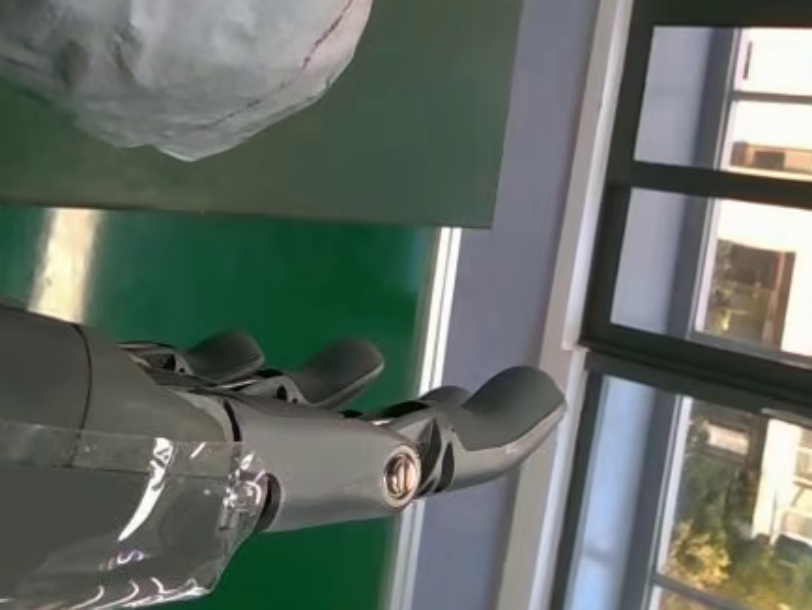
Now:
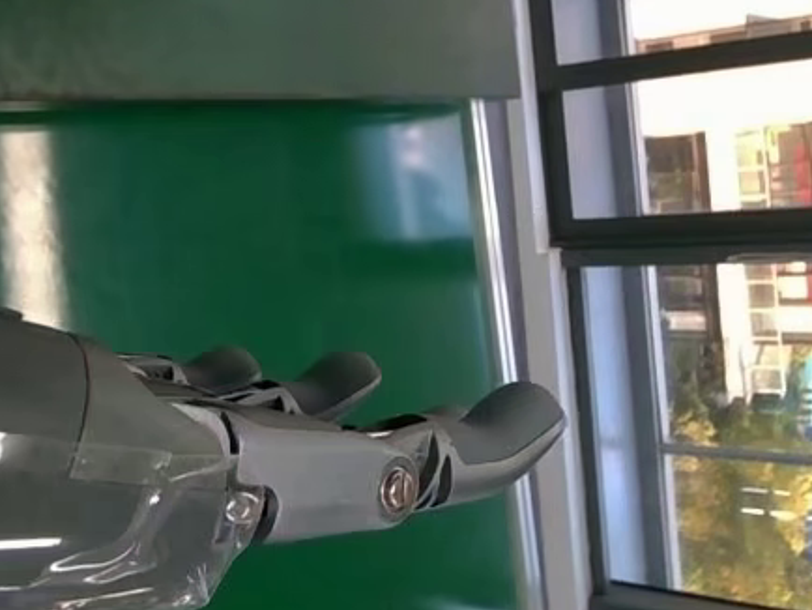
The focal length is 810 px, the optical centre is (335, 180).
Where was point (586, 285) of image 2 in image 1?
[608, 391]
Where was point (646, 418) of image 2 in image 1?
[643, 542]
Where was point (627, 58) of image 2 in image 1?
[716, 172]
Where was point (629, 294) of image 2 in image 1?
[657, 409]
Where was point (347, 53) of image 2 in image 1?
[237, 158]
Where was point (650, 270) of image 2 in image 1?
[683, 396]
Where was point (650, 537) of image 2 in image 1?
out of view
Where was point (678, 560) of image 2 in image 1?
out of view
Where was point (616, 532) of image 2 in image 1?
out of view
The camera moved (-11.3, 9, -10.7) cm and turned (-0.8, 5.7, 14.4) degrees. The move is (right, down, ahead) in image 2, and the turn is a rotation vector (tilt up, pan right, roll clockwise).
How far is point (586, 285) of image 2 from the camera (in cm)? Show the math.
In image 1: (608, 391)
Lens distortion: small
Corrected for the turn = (608, 391) rotated by (0.8, -5.7, -14.4) degrees = (562, 311)
Parallax in y = 311 - 285 = 26 px
Pixels from centre = 311 - 180 = 131 px
Depth = (focal length * move down - pixels from centre * move ahead) / parallax = (810 * 9 - 131 * (-10.7)) / 26 = (7290 - (-1401.7)) / 26 = 8691.7 / 26 = 334.3 cm
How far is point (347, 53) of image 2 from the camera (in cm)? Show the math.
In image 1: (237, 158)
Lens distortion: small
Corrected for the turn = (237, 158) rotated by (0.8, -5.7, -14.4) degrees = (151, 182)
Parallax in x = 151 - 347 = -196 px
Pixels from centre = 151 - 335 = -184 px
Depth = (focal length * move right - pixels from centre * move ahead) / parallax = (810 * (-11.3) - (-184) * (-10.7)) / (-196) = (-9153 - 1968.8) / (-196) = -11121.8 / (-196) = 56.7 cm
